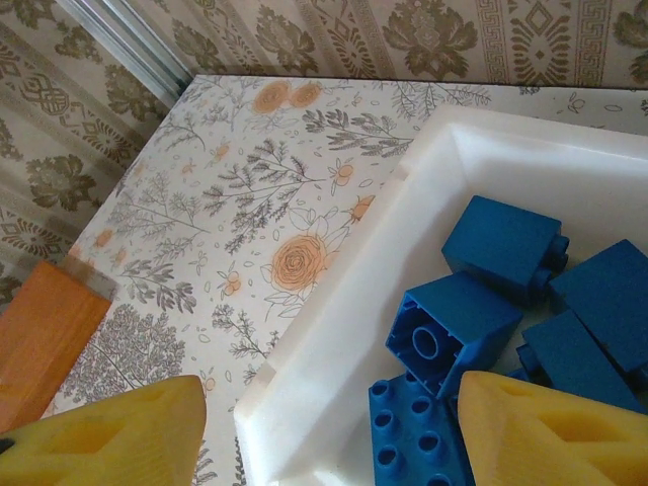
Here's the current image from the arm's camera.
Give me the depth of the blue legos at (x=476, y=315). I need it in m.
0.148m
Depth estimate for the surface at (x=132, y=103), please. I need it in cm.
48.8cm
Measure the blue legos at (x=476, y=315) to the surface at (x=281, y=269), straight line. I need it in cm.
14.1cm
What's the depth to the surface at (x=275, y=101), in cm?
35.4cm
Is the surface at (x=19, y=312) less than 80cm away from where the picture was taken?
yep
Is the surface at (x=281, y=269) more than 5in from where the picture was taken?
yep
